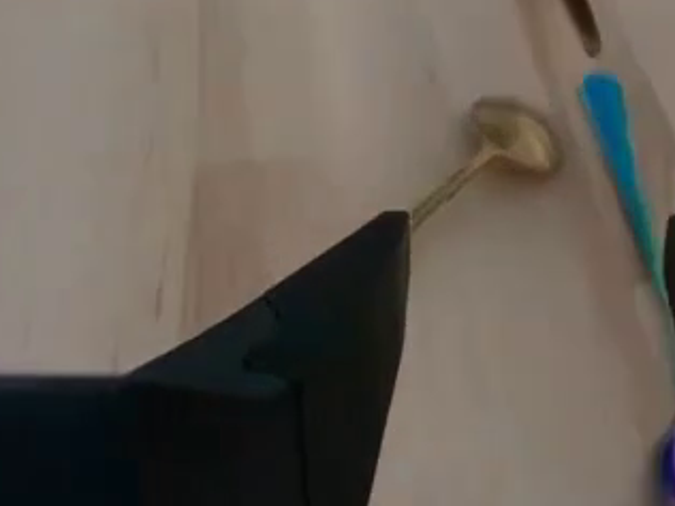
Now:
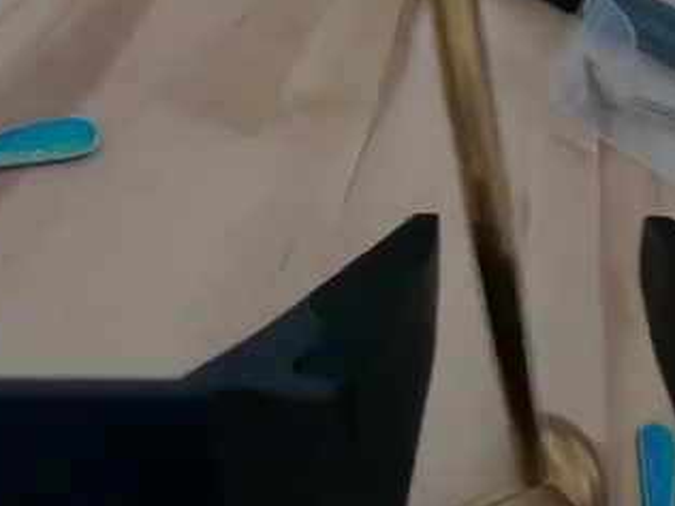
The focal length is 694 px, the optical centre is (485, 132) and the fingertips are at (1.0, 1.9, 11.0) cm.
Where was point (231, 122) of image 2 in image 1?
out of view
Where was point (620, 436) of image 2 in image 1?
[563, 102]
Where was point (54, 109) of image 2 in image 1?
out of view
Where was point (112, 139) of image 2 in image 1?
out of view
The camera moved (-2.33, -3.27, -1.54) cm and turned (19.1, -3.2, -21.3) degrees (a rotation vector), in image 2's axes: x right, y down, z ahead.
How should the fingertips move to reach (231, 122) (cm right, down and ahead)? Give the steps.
In image 1: out of view, so can't triangulate
Estimated depth ~ 30.9 cm
Right of the camera = (x - centre x) * depth / focal length = (231 - 485) * 30.9 / 694 = -11.3 cm
Down from the camera = (y - centre y) * depth / focal length = (122 - 132) * 30.9 / 694 = -0.4 cm
Offset = (right, down, depth) - fingertips = (-11.3, -0.4, 30.9) - (1.0, 1.9, 11.0) = (-12.3, -2.3, 19.9) cm
Between the fingers? no
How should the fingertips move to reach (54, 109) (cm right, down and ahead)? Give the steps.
In image 1: out of view, so can't triangulate
Estimated depth ~ 27.1 cm
Right of the camera ~ -17.0 cm
Down from the camera ~ -0.9 cm
Offset = (right, down, depth) - fingertips = (-17.0, -0.9, 27.1) - (1.0, 1.9, 11.0) = (-18.0, -2.8, 16.1) cm
Between the fingers? no
